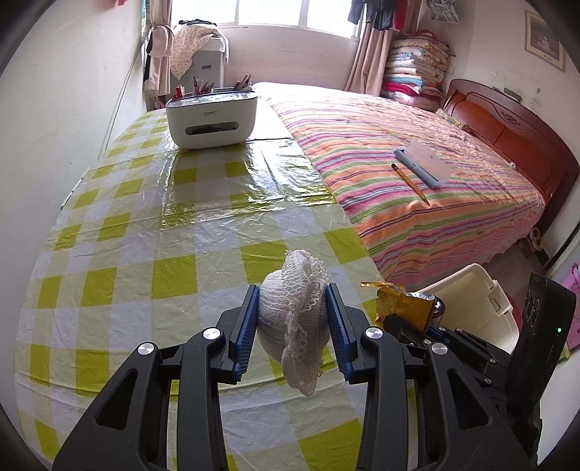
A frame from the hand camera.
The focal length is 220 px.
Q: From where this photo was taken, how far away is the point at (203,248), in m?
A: I'd estimate 0.265 m.
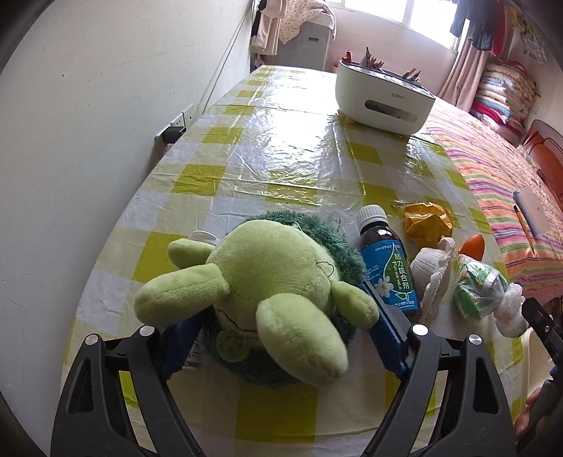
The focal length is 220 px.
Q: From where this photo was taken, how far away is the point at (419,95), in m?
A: I'd estimate 0.285 m.
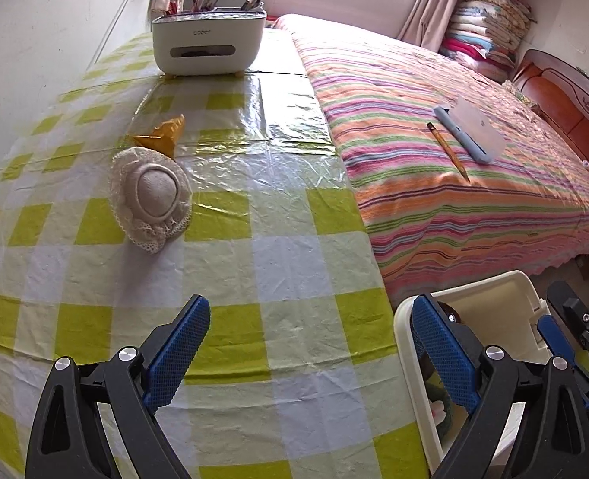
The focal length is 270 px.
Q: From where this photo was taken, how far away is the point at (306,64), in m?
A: I'd estimate 0.564 m.
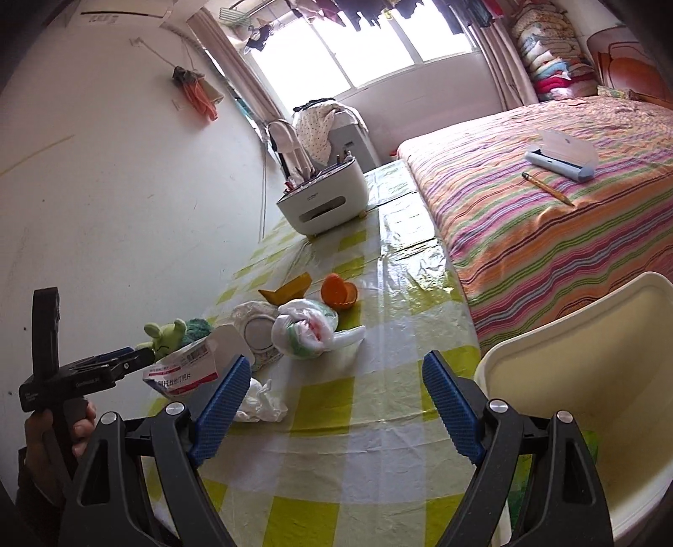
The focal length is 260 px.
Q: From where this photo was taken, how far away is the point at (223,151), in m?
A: I'd estimate 1.156 m.
